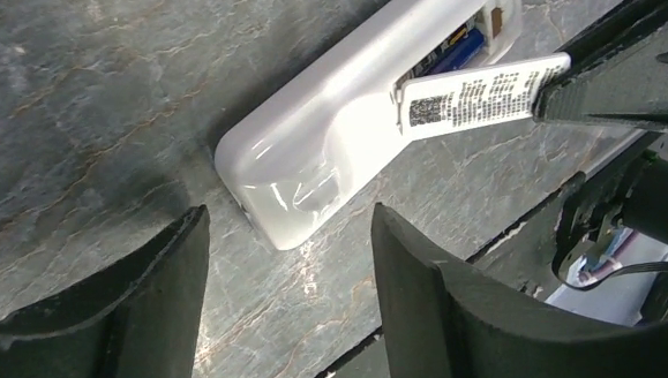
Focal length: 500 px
Let me know the depth of the surface at (488, 150).
a. 79mm
b. 144mm
c. 480mm
d. 263mm
d.
From this vantage point, how far off is the surface at (185, 85)?
a. 250mm
b. 68mm
c. 477mm
d. 131mm
d.
What's the camera's distance to the surface at (561, 282)?
a. 218mm
b. 108mm
c. 54mm
d. 438mm
d.
how far is it the surface at (418, 371) to the surface at (185, 85)
a. 162mm
b. 90mm
b.
depth from camera for the surface at (418, 371)
a. 36mm
b. 101mm
c. 60mm
d. 22mm
b.
From where this photo was taken, how far away is the surface at (418, 161)?
a. 223mm
b. 137mm
a.
For this image, determine the depth of the surface at (330, 138).
a. 150mm
b. 217mm
a.
What is the distance between the camera and the surface at (508, 335)?
a. 32mm
b. 61mm
b.
